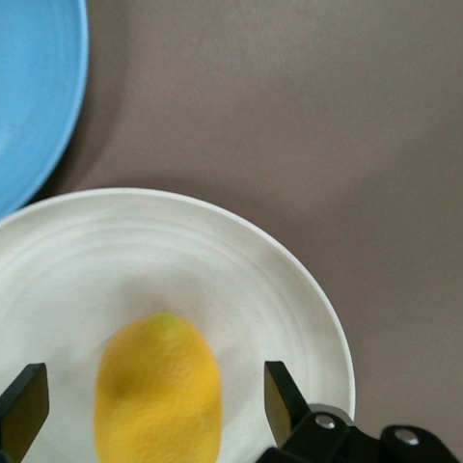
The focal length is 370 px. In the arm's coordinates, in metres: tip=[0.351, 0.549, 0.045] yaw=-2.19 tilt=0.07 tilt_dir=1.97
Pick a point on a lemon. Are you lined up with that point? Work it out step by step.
Lemon: pixel (154, 402)
Going straight down, the gripper lands at: (156, 368)
Gap right in the picture: about 0.000 m
Gap up in the picture: about -0.007 m
Picture right, in the arm's axes = (cos(yaw), sin(yaw)) = (cos(-2.19), sin(-2.19)) = (-0.580, -0.814)
Picture up, in the arm's axes = (-sin(yaw), cos(yaw)) = (0.814, -0.580)
Move = gap right * picture right + gap up * picture up = 0.000 * (-0.580, -0.814) + (-0.007) * (0.814, -0.580) = (-0.006, 0.004) m
Goal = tip + move = (0.351, 0.549) + (-0.006, 0.004) = (0.345, 0.553) m
Distance to move = sqrt((-0.006)^2 + 0.004^2) = 0.007 m
Lined up (within 0.02 m)? 0.007 < 0.02, so yes
